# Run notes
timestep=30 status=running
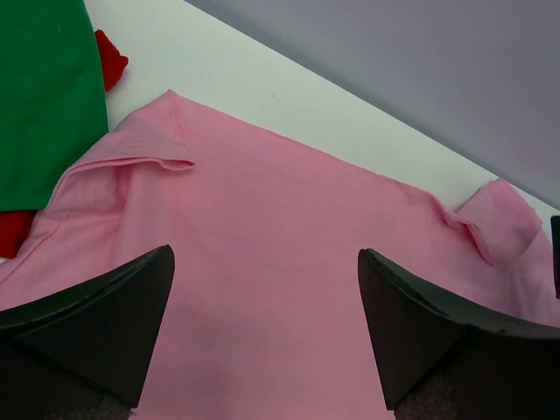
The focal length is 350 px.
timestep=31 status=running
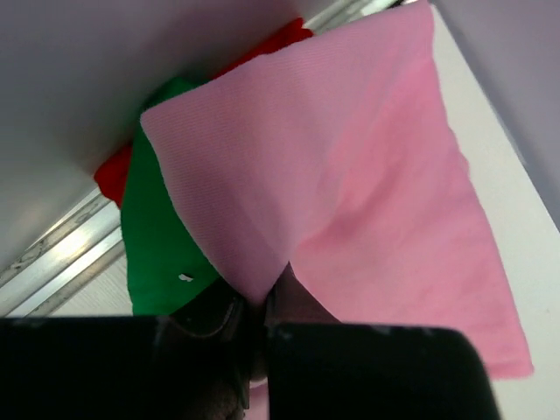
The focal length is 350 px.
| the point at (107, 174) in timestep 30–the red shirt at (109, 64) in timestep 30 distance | 0.090 m |
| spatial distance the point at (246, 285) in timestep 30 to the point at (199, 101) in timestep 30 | 0.166 m |
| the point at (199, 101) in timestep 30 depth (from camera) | 0.306 m |
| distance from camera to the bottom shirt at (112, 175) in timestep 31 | 0.202 m |
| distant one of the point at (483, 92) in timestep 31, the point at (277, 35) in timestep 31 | the point at (483, 92) in timestep 31 |
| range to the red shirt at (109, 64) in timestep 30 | 0.260 m |
